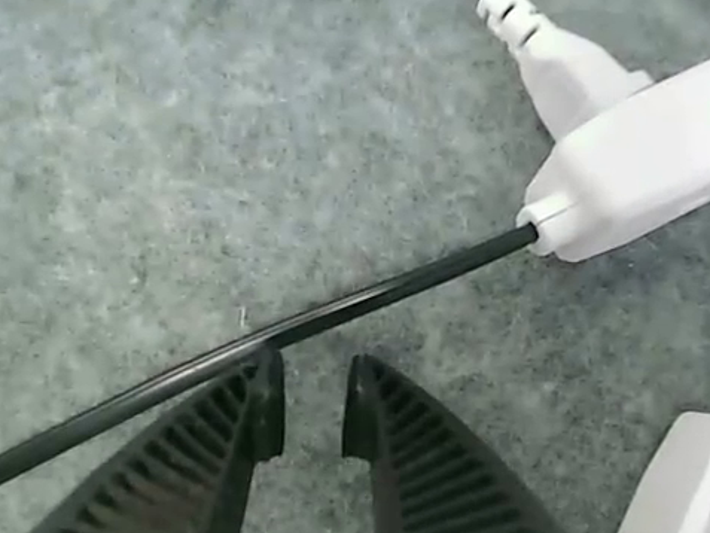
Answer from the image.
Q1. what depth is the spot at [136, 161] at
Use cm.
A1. 13.9

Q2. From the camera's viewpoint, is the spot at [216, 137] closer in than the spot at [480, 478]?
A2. no

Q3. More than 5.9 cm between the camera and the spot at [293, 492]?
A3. yes

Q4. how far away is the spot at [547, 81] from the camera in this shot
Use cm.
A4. 14.3

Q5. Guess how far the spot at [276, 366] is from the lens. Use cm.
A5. 12.5

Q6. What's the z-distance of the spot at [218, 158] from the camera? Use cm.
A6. 14.1

